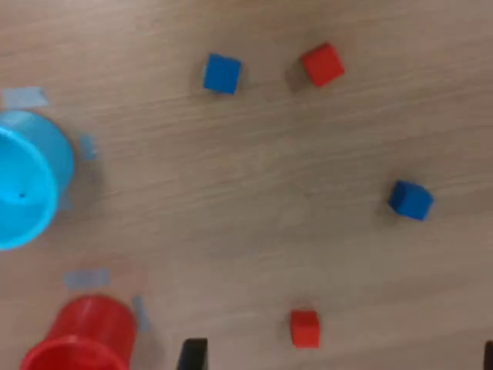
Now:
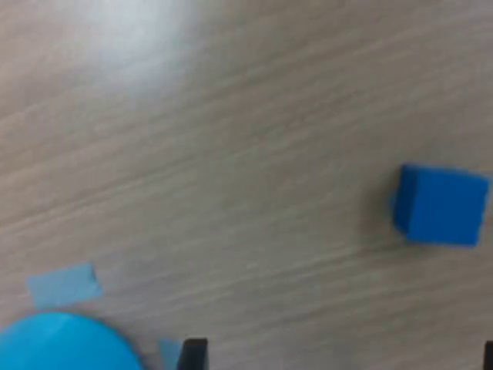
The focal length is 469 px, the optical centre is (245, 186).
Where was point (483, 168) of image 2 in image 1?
[252, 59]
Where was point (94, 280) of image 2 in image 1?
[43, 95]
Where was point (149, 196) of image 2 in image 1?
[77, 51]
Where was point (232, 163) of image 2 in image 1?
[125, 38]
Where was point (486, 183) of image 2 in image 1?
[242, 64]
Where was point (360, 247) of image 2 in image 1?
[190, 93]
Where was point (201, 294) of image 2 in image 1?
[104, 110]
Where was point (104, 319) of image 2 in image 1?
[48, 118]
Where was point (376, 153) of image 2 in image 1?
[201, 44]
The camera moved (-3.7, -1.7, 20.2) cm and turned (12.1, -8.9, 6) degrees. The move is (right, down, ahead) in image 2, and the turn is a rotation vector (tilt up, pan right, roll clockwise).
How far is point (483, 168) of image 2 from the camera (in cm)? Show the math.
In image 1: (252, 59)
Lens distortion: small
Without the rotation = (252, 59) rotated by (-12.1, 8.9, -6) degrees = (316, 156)
Parallax in x = 316 - 483 = -167 px
Pixels from centre = 316 - 245 = 71 px
Depth = (focal length × move right - pixels from centre × move ahead) / parallax = (469 × (-3.7) - 71 × 20.2) / (-167) = (-1735.3 - 1434.2) / (-167) = -3169.5 / (-167) = 19.0 cm
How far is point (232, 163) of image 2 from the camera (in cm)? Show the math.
In image 1: (125, 38)
Lens distortion: small
Without the rotation = (125, 38) rotated by (-12.1, 8.9, -6) degrees = (195, 153)
Parallax in x = 195 - 232 = -37 px
Pixels from centre = 195 - 245 = -50 px
Depth = (focal length × move right - pixels from centre × move ahead) / parallax = (469 × (-3.7) - (-50) × 20.2) / (-37) = (-1735.3 - (-1010)) / (-37) = -725.3 / (-37) = 19.6 cm
